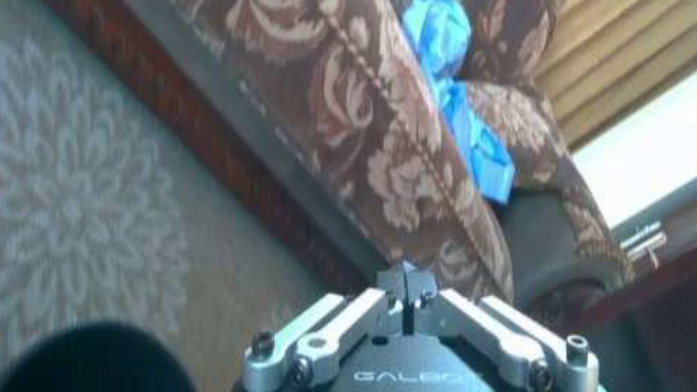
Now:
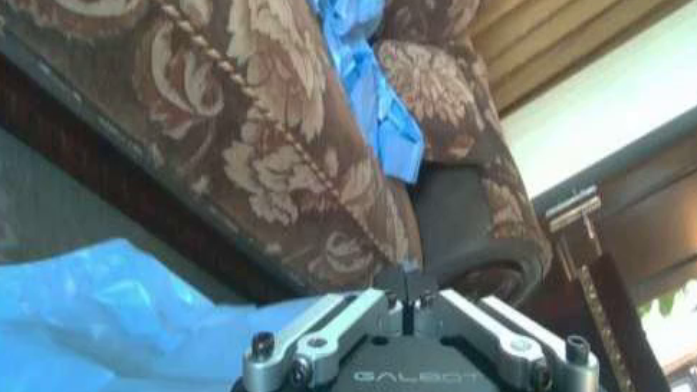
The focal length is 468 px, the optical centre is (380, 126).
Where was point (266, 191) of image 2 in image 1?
[397, 198]
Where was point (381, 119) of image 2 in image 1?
[473, 147]
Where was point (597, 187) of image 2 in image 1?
[661, 223]
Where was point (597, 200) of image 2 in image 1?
[661, 236]
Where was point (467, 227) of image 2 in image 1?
[554, 247]
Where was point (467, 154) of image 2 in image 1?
[549, 179]
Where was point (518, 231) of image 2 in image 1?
[602, 249]
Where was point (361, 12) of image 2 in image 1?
[450, 52]
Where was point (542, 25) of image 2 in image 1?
[591, 72]
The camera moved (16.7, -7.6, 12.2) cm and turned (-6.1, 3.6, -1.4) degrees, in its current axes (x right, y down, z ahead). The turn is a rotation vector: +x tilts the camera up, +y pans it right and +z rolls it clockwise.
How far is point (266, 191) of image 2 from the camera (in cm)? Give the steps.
Match in image 1: (397, 198)
Lens distortion: small, but non-square pixels can throw off triangulation
Estimated depth: about 79.2 cm
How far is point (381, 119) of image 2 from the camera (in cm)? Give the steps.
Match in image 1: (473, 147)
Lens distortion: small
Without the rotation = (473, 147) rotated by (6.1, -3.6, 1.4) degrees = (443, 99)
Shift in x = 443 - 381 = 62 px
Pixels from centre = 443 - 380 = 63 px
Depth = (focal length * move right - pixels from centre * move ahead) / shift = (468 * 16.7 - 63 * 12.2) / 62 = (7815.6 - 768.6) / 62 = 7047 / 62 = 113.7 cm
